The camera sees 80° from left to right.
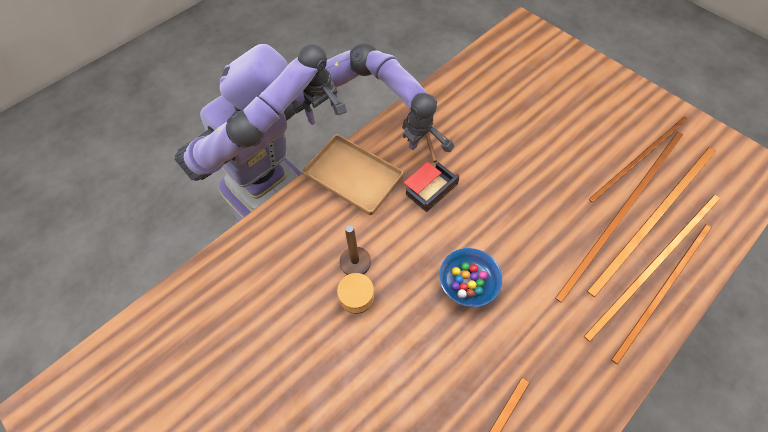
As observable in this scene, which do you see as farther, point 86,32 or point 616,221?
point 86,32

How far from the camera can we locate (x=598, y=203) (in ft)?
4.112

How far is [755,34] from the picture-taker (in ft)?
8.860

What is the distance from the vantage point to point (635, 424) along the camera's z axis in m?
1.717

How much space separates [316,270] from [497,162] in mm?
597

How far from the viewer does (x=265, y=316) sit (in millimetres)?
1116

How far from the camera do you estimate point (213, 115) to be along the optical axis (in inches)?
46.81

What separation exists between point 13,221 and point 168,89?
990 millimetres

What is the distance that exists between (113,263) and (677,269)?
2146 millimetres

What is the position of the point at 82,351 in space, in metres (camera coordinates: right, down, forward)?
(-0.708, 0.318, 1.081)

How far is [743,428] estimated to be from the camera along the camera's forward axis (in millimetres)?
1706

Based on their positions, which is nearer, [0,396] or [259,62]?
[259,62]

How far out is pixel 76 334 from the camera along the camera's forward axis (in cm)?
190.7

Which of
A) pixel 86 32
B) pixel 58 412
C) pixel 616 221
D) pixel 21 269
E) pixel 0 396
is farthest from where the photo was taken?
pixel 86 32

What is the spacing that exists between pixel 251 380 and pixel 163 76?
2161 millimetres

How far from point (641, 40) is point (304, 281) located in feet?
8.473

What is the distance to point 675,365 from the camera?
181.6 centimetres

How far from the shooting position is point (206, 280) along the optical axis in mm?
1162

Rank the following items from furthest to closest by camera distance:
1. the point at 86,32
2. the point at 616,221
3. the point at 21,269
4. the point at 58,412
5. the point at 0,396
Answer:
the point at 86,32 > the point at 21,269 > the point at 0,396 > the point at 616,221 > the point at 58,412

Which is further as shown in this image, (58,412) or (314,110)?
(314,110)

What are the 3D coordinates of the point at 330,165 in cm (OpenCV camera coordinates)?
(-15.3, -14.5, 132.0)

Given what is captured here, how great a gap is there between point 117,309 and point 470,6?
2.543m

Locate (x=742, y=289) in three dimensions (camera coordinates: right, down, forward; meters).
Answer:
(1.527, 0.313, 1.961)
